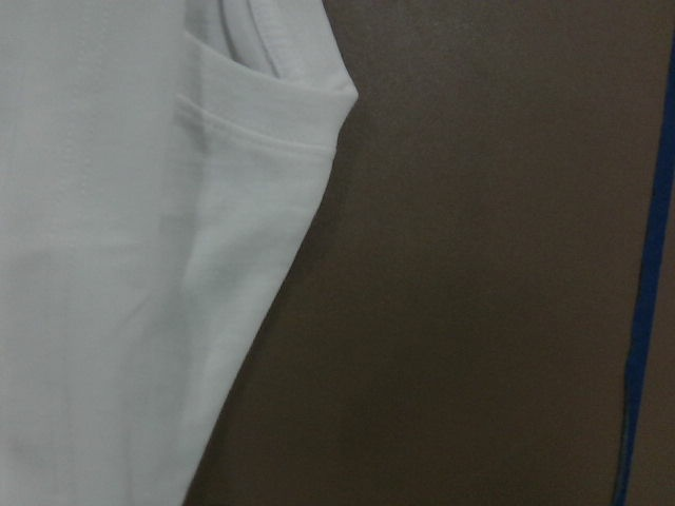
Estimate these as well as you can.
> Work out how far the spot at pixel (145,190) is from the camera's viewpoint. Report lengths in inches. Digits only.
6.5
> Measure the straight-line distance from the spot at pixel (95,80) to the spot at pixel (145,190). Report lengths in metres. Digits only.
0.039
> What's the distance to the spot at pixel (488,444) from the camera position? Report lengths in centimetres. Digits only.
19.1
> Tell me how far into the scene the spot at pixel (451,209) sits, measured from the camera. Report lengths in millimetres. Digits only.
193
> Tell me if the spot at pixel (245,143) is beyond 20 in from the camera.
Nope.
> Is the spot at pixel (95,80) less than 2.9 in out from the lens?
Nope.
